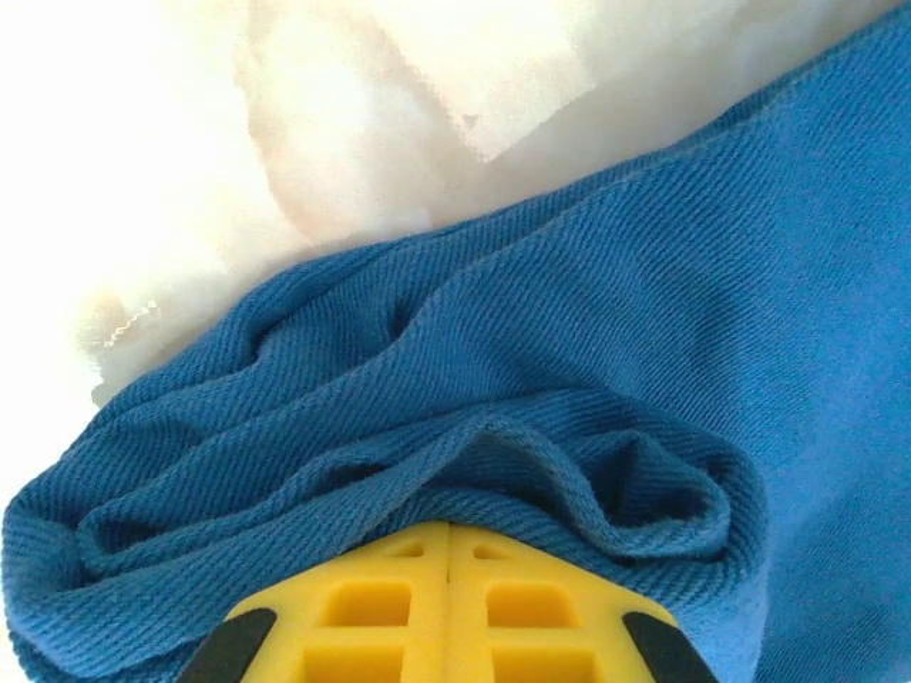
In which lateral direction, left or right, does the pants at pixel 598,312 sit relative to the gripper? -> Right
how far ahead of the gripper tips is the pants at pixel 598,312 along its axis
In inches, please. -> Approx. 0.9 inches
